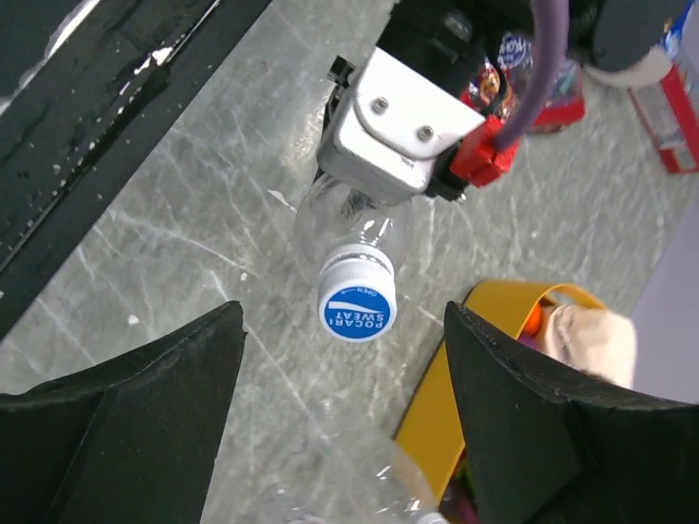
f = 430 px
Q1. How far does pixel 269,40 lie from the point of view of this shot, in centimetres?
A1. approximately 41.2 cm

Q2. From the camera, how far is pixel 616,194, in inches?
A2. approximately 26.0 in

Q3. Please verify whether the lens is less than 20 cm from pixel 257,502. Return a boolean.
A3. false

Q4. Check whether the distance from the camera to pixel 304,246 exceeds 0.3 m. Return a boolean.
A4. false

